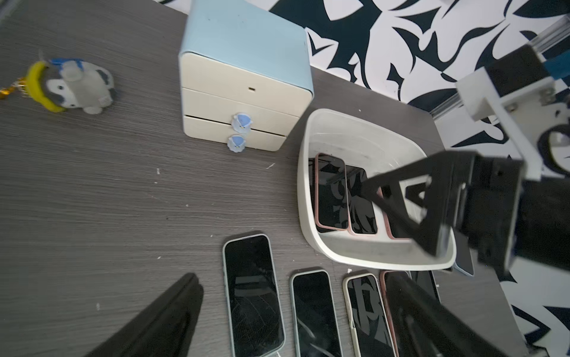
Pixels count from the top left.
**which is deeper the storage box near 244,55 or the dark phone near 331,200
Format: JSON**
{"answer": "dark phone"}

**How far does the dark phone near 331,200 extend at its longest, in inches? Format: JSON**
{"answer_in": 6}

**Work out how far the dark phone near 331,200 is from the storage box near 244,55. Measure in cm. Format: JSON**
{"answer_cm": 28}

